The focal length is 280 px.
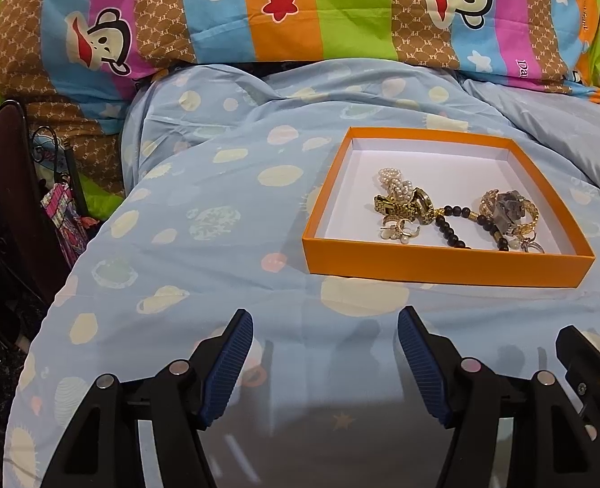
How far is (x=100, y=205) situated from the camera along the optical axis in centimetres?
55.0

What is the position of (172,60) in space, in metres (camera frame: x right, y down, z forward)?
(-0.282, -0.386, 0.451)

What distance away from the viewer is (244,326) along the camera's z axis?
103 mm

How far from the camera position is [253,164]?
32.9 cm

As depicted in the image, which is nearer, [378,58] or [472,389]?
[472,389]

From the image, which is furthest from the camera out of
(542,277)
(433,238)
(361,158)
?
(361,158)

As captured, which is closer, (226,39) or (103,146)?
(226,39)

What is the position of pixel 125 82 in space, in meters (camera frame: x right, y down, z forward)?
(-0.405, -0.357, 0.456)

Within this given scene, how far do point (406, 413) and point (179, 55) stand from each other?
0.653 metres

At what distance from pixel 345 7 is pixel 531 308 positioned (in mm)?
568

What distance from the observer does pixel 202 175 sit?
1.102 feet

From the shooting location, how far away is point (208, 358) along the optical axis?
8.0 cm

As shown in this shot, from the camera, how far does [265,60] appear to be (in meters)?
0.466

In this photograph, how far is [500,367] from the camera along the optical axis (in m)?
0.107

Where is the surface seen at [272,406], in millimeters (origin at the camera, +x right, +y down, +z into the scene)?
(-15, 82, 123)

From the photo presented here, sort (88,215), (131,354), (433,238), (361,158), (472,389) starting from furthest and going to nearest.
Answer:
(88,215) → (361,158) → (433,238) → (131,354) → (472,389)

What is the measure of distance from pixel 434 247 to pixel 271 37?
50.7cm

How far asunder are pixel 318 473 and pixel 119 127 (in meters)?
0.734

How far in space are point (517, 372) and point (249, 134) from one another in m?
0.435

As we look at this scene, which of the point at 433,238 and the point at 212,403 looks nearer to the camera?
the point at 212,403

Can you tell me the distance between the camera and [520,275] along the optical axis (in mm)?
131

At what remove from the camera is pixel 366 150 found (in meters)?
0.310

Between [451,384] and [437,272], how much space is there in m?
0.095
